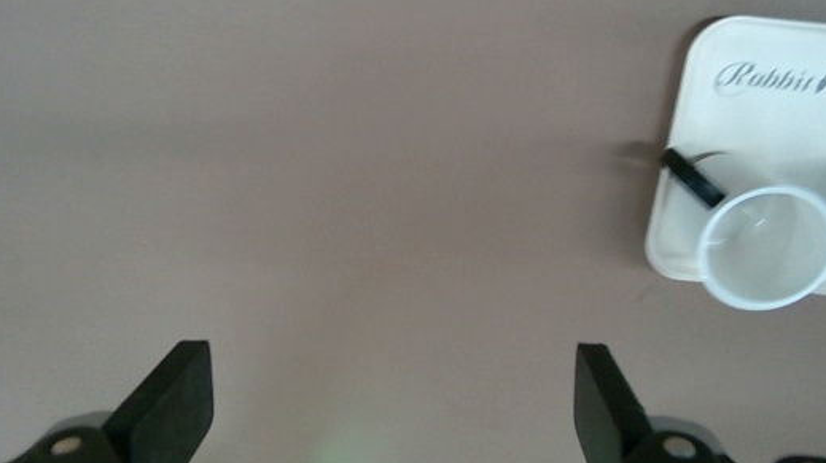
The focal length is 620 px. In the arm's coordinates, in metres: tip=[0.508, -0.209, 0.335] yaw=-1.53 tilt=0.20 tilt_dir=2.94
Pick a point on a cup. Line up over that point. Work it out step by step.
Cup: at (767, 244)
Spot straight below the gripper: (439, 100)
Gap right in the image ≈ 0.264 m
Gap up in the image ≈ -0.116 m
Image right, in the arm's axes = (cos(yaw), sin(yaw)) = (cos(-1.53), sin(-1.53)) = (0.041, -0.999)
Image up, in the arm's axes = (-sin(yaw), cos(yaw)) = (0.999, 0.041)
Move = gap right × image right + gap up × image up = 0.264 × (0.041, -0.999) + (-0.116) × (0.999, 0.041) = (-0.105, -0.268) m
Goal = tip + move = (0.508, -0.209) + (-0.105, -0.268) = (0.403, -0.477) m
Distance to move = √((-0.105)² + (-0.268)²) = 0.288 m
Lined up to begin with (within 0.02 m)? 0.288 ≥ 0.02, so no
